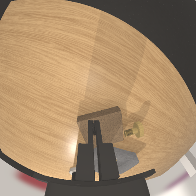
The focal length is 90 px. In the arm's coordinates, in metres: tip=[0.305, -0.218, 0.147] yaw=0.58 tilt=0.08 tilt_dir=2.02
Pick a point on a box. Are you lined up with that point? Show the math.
Box: pixel (107, 125)
Going straight down, the gripper lands at: (91, 103)
Error right in the image ≈ 0.039 m
Error up in the image ≈ -0.045 m
Image right, in the arm's axes = (cos(yaw), sin(yaw)) = (cos(0.58), sin(0.58)) = (0.836, 0.548)
Image up, in the arm's axes = (-sin(yaw), cos(yaw)) = (-0.548, 0.836)
Move = error right × image right + error up × image up = 0.039 × (0.836, 0.548) + (-0.045) × (-0.548, 0.836) = (0.057, -0.016) m
New position = tip + move = (0.305, -0.218) + (0.057, -0.016) = (0.362, -0.234) m
Length of the move = √(0.057² + (-0.016)²) = 0.059 m
Lined up (within 0.02 m)? 0.059 ≥ 0.02, so no
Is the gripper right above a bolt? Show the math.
Bolt: pixel (135, 130)
Going straight down, the gripper lands at: (91, 103)
Error right in the image ≈ 0.125 m
Error up in the image ≈ -0.069 m
Image right, in the arm's axes = (cos(yaw), sin(yaw)) = (cos(0.58), sin(0.58)) = (0.836, 0.548)
Image up, in the arm's axes = (-sin(yaw), cos(yaw)) = (-0.548, 0.836)
Move = error right × image right + error up × image up = 0.125 × (0.836, 0.548) + (-0.069) × (-0.548, 0.836) = (0.142, 0.011) m
New position = tip + move = (0.305, -0.218) + (0.142, 0.011) = (0.447, -0.207) m
Length of the move = √(0.142² + 0.011²) = 0.142 m
Lined up (within 0.02 m)? 0.142 ≥ 0.02, so no
